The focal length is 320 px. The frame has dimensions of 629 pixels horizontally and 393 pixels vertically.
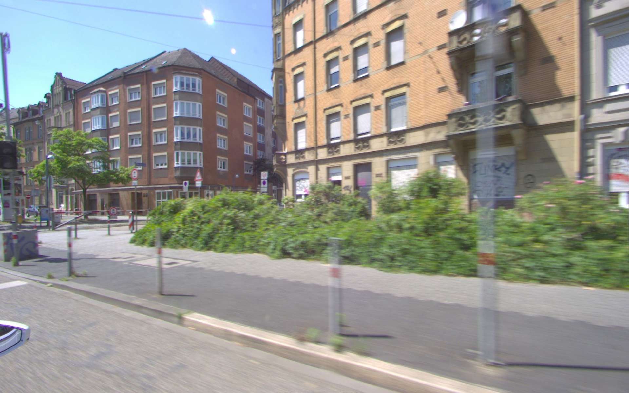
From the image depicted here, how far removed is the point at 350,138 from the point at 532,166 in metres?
9.67

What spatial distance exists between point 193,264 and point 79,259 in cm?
372

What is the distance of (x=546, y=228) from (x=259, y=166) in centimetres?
4192

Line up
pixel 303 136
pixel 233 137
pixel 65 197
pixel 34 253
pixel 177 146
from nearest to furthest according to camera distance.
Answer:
pixel 34 253 < pixel 303 136 < pixel 177 146 < pixel 233 137 < pixel 65 197

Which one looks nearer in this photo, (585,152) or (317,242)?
(317,242)

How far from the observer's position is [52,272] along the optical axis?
7.15 metres

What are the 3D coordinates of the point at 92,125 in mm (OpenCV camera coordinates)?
(-29784, -9880, 43049)

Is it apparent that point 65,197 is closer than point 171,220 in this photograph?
No

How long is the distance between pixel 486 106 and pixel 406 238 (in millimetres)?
4379

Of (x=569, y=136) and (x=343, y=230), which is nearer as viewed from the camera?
(x=343, y=230)

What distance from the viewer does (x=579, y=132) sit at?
11.3m

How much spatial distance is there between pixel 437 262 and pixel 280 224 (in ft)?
16.5

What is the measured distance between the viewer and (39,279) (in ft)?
21.2

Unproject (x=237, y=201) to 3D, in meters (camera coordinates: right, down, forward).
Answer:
(-2.74, -0.02, 11.38)

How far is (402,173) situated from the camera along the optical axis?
17.1 m

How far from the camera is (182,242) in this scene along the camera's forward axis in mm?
10029

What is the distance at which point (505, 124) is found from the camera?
12.3 m

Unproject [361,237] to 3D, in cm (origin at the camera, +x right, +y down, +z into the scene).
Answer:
(104, 76, 720)

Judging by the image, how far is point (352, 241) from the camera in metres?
7.45

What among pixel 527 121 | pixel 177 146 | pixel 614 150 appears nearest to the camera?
pixel 614 150

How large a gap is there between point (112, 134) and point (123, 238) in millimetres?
34686

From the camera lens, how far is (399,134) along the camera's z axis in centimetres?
1691

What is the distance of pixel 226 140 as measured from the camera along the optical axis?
138 feet
